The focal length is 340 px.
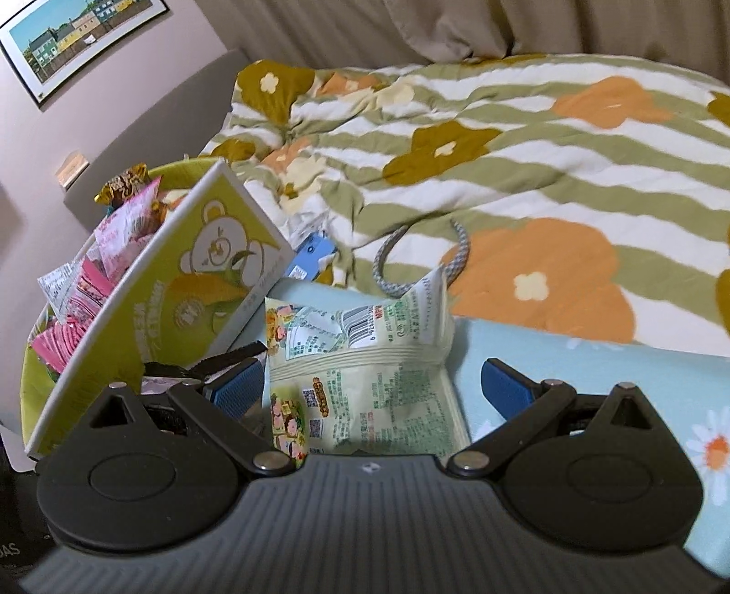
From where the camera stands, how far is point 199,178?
292mm

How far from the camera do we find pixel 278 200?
0.782 meters

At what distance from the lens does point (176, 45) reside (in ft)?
3.578

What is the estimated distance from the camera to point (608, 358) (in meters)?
0.151

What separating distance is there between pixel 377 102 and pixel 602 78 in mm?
606

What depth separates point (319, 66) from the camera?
1291mm

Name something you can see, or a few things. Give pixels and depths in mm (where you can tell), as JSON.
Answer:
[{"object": "striped flower quilt", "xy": [502, 160], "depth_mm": 517}, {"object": "grey braided cord", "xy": [378, 263]}, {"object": "pale green cartoon snack bag", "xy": [365, 365]}, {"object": "light blue daisy-print sheet", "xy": [593, 379], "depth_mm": 148}]

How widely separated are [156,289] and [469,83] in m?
0.875

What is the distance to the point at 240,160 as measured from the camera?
3.205 ft

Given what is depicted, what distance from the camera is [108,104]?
3.021ft

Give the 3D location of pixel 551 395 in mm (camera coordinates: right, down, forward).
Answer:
(50, 30, 80)

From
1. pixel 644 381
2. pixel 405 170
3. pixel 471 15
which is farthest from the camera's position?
pixel 471 15

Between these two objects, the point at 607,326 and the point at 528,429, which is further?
the point at 607,326

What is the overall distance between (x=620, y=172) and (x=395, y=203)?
40.4 centimetres

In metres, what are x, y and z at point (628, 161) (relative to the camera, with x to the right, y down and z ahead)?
(0.440, -0.207, 0.423)

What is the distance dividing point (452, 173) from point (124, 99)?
135.6 cm

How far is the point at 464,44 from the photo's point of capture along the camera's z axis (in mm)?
867

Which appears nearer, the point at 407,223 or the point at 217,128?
the point at 407,223
